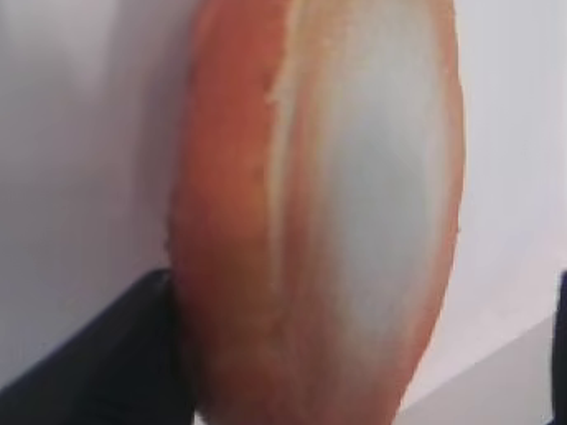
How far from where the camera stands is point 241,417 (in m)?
0.112

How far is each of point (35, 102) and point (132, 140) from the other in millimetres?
19

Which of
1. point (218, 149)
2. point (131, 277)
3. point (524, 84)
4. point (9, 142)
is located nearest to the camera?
point (218, 149)

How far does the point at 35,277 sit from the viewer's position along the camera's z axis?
147mm

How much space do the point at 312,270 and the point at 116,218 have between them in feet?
0.181

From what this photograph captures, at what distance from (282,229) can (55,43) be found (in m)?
0.058

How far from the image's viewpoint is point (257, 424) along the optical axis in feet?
0.366

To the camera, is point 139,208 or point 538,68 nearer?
point 139,208

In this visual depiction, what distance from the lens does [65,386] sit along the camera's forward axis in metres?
0.089

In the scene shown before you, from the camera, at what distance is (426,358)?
0.220 m

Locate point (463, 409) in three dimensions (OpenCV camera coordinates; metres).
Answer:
(0.049, 0.053, 0.222)

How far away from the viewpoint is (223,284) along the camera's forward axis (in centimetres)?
10.4

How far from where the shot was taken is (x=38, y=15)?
0.131m

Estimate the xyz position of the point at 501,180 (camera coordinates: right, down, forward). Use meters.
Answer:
(0.060, -0.008, 0.219)

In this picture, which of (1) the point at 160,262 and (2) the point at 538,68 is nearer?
(1) the point at 160,262

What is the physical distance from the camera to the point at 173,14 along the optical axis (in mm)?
144

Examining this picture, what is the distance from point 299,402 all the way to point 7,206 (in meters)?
0.062

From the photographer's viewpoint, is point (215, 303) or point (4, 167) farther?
point (4, 167)

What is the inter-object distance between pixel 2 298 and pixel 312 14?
0.252 ft

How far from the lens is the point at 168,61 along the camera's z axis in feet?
0.481

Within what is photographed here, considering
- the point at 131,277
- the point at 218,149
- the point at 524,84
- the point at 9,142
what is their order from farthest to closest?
the point at 524,84, the point at 131,277, the point at 9,142, the point at 218,149

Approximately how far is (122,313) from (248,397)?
0.020 meters

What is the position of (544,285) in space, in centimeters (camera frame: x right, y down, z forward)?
(8.0, 2.3, 24.6)
